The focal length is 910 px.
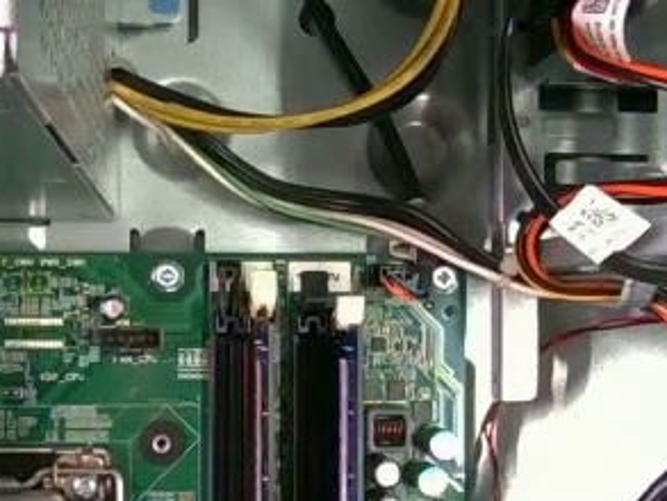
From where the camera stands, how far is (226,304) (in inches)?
9.05

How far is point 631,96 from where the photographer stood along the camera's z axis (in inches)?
10.34

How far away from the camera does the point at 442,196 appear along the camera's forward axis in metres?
0.256

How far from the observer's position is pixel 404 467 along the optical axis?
0.770ft

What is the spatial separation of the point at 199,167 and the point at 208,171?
1.8 cm

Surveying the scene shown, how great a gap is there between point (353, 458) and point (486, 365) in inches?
2.19

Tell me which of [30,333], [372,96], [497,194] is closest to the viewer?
[372,96]

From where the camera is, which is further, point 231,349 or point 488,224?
point 488,224

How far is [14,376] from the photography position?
0.223m

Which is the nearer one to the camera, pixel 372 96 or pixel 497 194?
pixel 372 96

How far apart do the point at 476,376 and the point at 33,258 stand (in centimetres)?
12.4

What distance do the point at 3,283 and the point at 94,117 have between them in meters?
0.068

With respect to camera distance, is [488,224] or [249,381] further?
[488,224]

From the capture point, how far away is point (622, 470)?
0.264 m

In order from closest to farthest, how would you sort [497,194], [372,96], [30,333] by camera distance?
[372,96] < [30,333] < [497,194]

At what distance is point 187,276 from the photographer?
232mm

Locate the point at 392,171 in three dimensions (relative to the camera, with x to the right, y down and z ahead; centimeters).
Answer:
(1.6, -2.1, 25.3)

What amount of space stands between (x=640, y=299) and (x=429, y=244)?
2.02 inches

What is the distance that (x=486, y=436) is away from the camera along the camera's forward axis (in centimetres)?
25.2

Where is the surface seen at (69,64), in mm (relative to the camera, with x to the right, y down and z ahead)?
(-41, -28, 138)

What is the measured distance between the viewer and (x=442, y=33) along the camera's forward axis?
0.191m

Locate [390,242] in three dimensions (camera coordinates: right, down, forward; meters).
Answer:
(0.014, -0.002, 0.241)

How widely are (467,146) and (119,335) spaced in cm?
10.9
